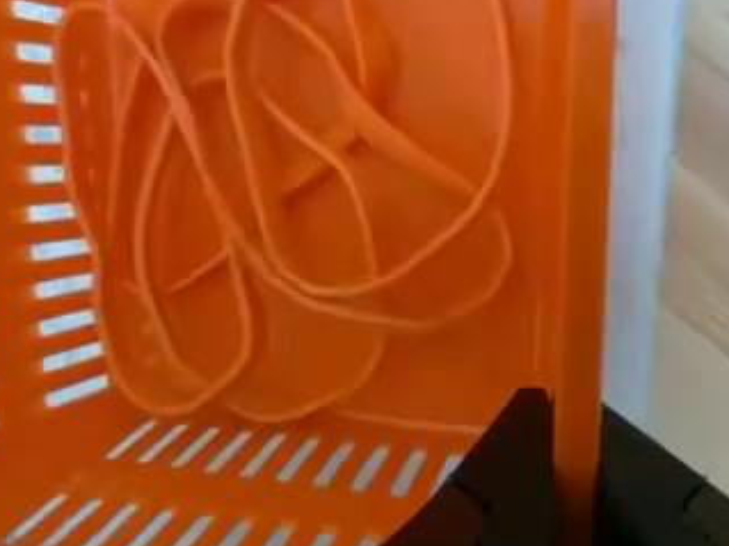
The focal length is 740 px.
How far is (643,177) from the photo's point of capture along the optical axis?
0.26 m

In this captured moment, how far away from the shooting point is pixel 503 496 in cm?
6.9

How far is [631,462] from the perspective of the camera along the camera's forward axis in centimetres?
7.4

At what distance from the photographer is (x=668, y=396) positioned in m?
0.27

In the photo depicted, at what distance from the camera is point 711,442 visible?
0.877 ft

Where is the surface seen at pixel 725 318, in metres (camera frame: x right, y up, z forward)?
(0.134, -0.017, 0.259)

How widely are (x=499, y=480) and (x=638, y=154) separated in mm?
220

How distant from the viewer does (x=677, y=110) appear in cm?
25.6

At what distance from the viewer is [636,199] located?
0.27 metres

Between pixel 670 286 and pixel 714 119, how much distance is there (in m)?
0.06

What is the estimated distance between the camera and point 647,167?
263mm

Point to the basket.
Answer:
(209, 220)

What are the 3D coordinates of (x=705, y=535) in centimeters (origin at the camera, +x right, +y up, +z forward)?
(2.9, -2.2, 5.9)
